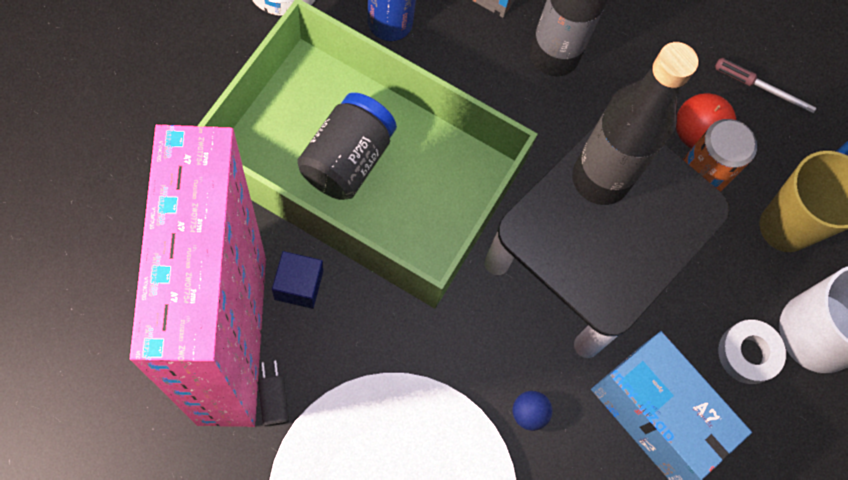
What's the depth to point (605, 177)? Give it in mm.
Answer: 879
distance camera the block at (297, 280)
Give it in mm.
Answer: 956
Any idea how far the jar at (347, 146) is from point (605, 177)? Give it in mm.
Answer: 268
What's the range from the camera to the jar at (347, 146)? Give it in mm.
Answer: 975
